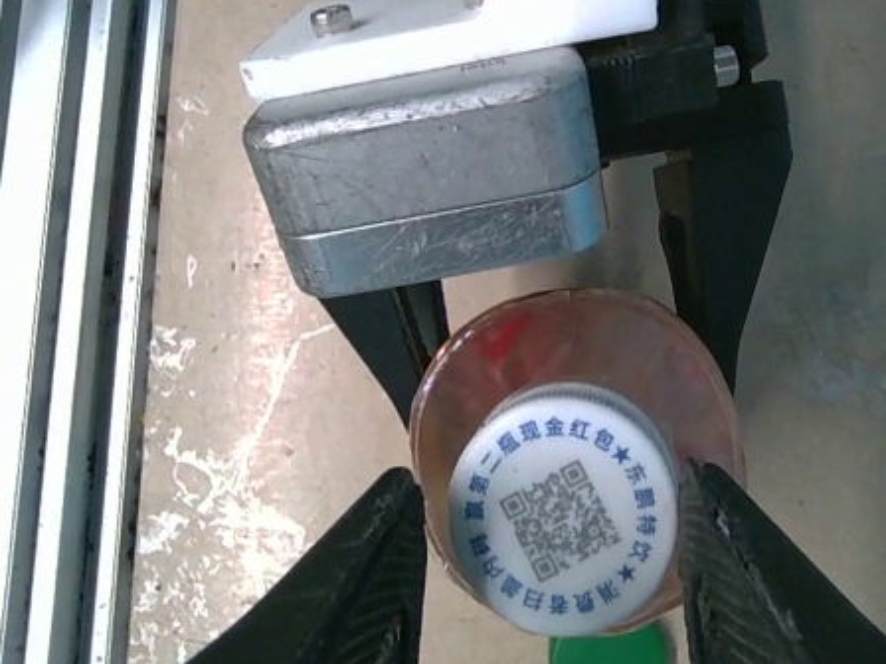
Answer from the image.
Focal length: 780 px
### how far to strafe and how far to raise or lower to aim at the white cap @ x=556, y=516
right 0.001 m, down 0.002 m

